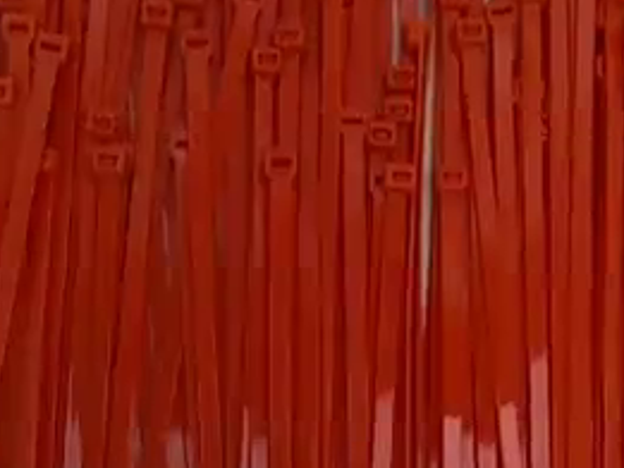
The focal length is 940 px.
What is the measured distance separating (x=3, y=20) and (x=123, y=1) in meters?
0.036

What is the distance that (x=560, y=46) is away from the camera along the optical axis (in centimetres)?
30.3

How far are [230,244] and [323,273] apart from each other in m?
0.029

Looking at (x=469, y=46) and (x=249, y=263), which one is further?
(x=469, y=46)

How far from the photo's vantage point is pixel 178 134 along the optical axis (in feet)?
0.937

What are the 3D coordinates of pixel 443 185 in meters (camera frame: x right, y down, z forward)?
(0.039, -0.014, 0.288)

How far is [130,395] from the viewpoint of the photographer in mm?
262

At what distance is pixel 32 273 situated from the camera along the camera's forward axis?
269 millimetres

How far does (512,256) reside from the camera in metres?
0.287

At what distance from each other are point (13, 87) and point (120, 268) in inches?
2.38

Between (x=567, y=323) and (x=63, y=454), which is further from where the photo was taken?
(x=567, y=323)

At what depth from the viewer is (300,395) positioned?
26.7 cm

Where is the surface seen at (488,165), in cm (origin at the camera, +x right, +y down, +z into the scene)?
(5.4, -2.0, 29.2)

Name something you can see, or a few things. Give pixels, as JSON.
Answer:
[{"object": "ties", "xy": [347, 392]}]

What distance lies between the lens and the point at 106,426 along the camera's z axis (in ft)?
0.854

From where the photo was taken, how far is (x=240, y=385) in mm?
268

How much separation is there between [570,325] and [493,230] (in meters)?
0.037

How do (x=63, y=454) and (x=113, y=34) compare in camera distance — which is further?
(x=113, y=34)
